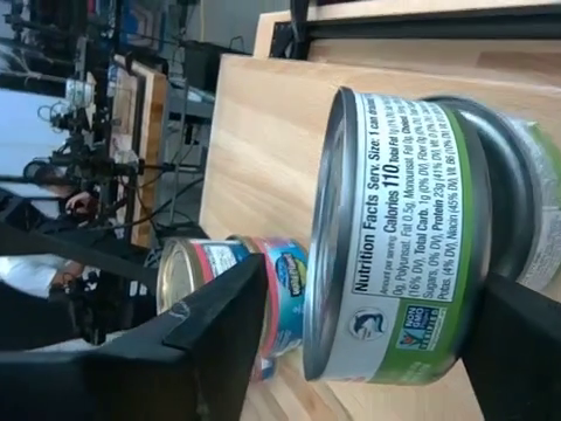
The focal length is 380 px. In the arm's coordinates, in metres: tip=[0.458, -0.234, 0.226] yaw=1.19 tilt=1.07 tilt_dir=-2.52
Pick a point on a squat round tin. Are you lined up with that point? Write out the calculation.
Squat round tin: pixel (399, 252)
Where the gripper would land if lowered vertically: (509, 269)
Error right in the picture ≈ 0.028 m, after correcting for the viewing angle (in raw pixels, the point is left of the landing spot)
Error up in the picture ≈ 0.006 m
Picture right, in the arm's axes = (cos(yaw), sin(yaw)) = (cos(1.19), sin(1.19)) = (0.372, 0.928)
Picture up, in the arm's axes = (-sin(yaw), cos(yaw)) = (-0.928, 0.372)
Move = error right × picture right + error up × picture up = 0.028 × (0.372, 0.928) + 0.006 × (-0.928, 0.372) = (0.005, 0.028) m
Target = tip + move = (0.458, -0.234) + (0.005, 0.028) = (0.463, -0.206) m
Distance to move = √(0.005² + 0.028²) = 0.028 m
Lined up (within 0.02 m)? 0.028 ≥ 0.02, so no
